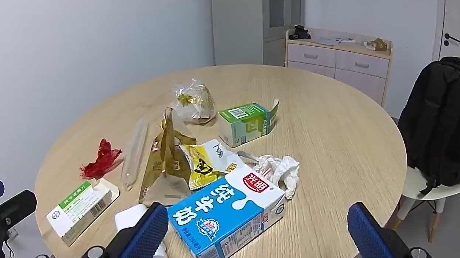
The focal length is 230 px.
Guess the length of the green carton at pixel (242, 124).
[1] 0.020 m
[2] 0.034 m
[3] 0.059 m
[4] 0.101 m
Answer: 4
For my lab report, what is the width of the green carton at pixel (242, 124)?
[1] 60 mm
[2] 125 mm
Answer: 1
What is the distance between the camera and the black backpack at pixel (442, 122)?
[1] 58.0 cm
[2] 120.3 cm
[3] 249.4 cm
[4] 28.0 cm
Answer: 1
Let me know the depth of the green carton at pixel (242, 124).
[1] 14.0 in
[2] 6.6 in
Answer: 1
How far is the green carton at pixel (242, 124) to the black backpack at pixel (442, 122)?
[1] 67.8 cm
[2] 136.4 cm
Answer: 1
